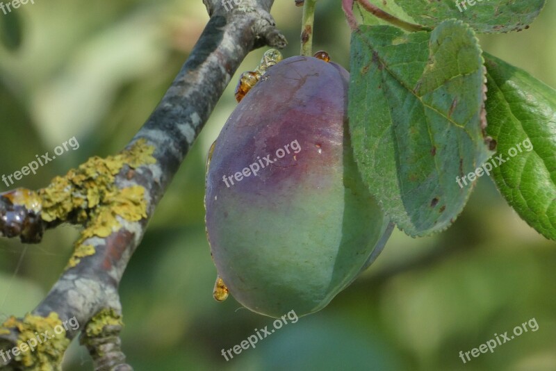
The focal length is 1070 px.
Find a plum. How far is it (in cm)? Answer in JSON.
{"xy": [290, 193], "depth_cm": 20.0}
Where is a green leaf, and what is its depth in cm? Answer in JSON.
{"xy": [417, 119], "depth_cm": 19.1}
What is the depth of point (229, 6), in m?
0.248
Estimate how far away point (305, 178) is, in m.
0.200
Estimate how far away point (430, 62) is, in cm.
18.9
